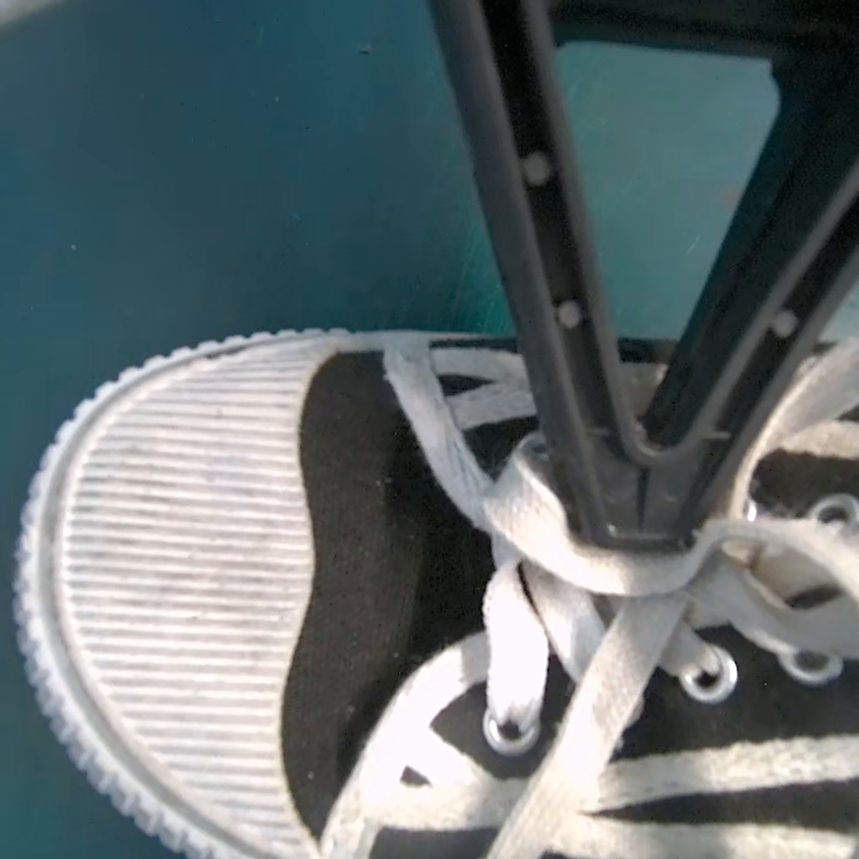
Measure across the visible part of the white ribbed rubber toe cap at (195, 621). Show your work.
Real size ≈ 4.1 cm
Edge pixels: (20, 623), (302, 620)
Size in pixels = sqrt((302 - 20)^2 + (623 - 620)^2) = 282 px
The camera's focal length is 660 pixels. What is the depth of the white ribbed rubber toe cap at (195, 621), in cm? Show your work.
Distance = focal length * real size / size in pixels = 660 * 4.1 / 282 = 9.6 cm
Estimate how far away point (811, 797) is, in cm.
9.0
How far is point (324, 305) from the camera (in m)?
0.150
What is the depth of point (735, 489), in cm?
8.5
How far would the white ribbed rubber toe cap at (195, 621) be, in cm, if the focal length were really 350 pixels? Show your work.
Distance = focal length * real size / size in pixels = 350 * 4.1 / 282 = 5.1 cm
